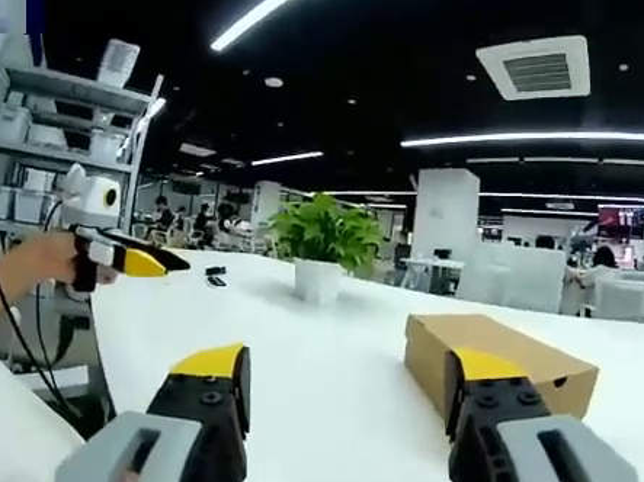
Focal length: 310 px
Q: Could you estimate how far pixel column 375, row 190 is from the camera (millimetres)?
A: Roughly 5209 mm from the viewpoint.
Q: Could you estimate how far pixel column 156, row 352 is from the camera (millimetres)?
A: Roughly 409 mm from the viewpoint.
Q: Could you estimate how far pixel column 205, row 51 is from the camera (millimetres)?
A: Roughly 2589 mm from the viewpoint.
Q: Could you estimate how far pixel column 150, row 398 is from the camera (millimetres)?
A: Roughly 284 mm from the viewpoint.
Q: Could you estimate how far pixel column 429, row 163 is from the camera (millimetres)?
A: Roughly 5123 mm from the viewpoint.
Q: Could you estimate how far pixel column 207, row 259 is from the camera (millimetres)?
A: Roughly 1534 mm from the viewpoint.
